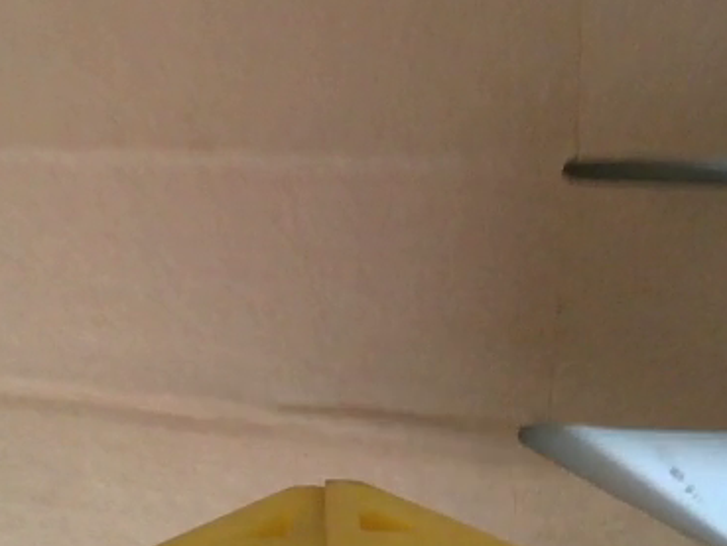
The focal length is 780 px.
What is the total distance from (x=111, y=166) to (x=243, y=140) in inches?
1.25

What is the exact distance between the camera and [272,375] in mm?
163

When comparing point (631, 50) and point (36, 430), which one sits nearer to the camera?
point (631, 50)

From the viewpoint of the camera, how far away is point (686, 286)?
148 millimetres

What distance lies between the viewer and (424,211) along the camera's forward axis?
0.16m

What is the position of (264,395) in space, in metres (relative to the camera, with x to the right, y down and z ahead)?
(-0.021, 0.026, 0.164)

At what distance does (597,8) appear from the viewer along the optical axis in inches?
5.92

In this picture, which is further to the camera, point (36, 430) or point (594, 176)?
point (36, 430)

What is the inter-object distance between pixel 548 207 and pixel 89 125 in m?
0.10

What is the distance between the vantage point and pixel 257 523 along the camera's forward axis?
80mm

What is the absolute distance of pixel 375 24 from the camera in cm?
15.9

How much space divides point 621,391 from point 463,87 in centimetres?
6.6

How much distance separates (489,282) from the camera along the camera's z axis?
15.5cm

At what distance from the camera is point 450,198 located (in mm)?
156

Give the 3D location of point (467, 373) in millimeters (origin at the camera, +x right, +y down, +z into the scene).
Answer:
(20, 20, 156)

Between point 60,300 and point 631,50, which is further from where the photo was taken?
point 60,300

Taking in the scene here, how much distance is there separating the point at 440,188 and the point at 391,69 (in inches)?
1.04

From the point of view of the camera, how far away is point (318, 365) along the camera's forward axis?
6.36 inches

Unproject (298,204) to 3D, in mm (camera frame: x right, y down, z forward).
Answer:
(-14, -14, 162)

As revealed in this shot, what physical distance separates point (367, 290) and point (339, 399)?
2.3 centimetres

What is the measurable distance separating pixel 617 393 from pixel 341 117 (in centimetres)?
7.6
